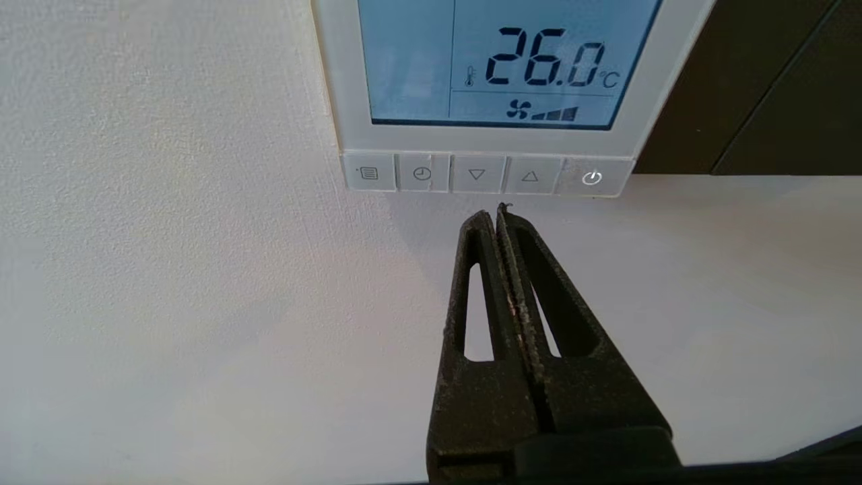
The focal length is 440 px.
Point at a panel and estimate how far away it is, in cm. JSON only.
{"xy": [333, 81], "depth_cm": 10.7}
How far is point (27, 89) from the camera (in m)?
0.14
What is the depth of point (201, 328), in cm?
25.9
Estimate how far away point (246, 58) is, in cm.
12.4
